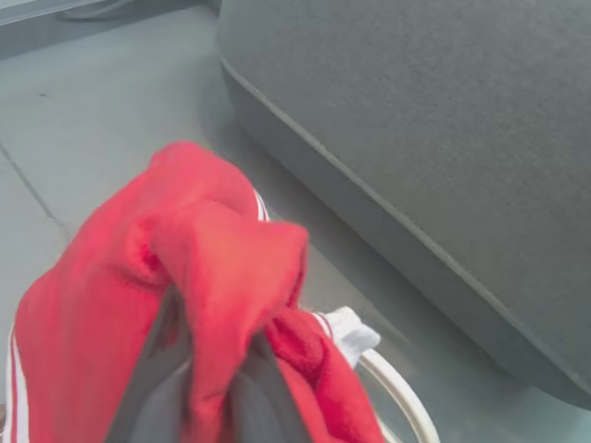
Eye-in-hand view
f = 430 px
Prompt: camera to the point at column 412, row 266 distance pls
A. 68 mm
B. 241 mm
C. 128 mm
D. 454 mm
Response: D

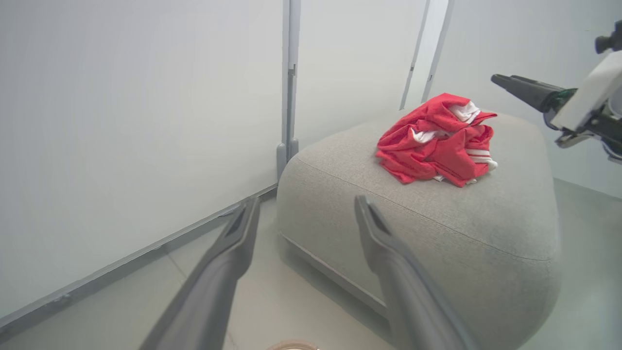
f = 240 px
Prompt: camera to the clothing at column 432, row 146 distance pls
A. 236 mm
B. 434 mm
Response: B

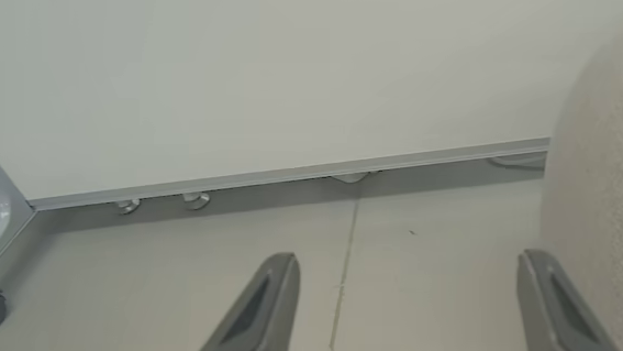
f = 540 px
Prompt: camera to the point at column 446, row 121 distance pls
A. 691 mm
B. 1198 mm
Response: A

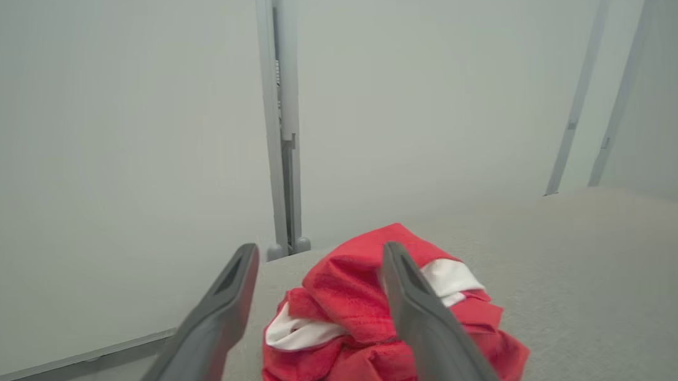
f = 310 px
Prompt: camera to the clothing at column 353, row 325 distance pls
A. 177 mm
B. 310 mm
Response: A

